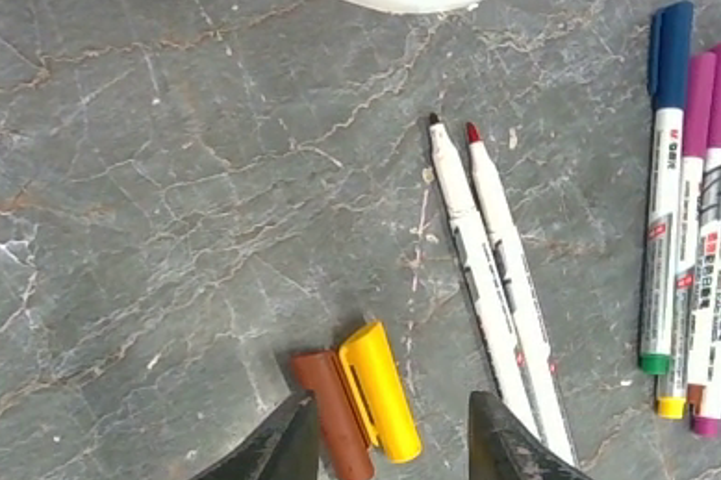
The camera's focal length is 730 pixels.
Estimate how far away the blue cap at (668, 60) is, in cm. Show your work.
Real size ≈ 3.9 cm
Edge pixels: (665, 107), (673, 3)
Apparent size = √((673 − 665)² + (107 − 3)²) = 104 px
Depth = focal length × real size / apparent size = 730 × 3.9 / 104 = 27.4 cm
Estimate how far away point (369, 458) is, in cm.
21.0
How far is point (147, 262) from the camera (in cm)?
18.7
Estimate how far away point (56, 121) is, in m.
0.18
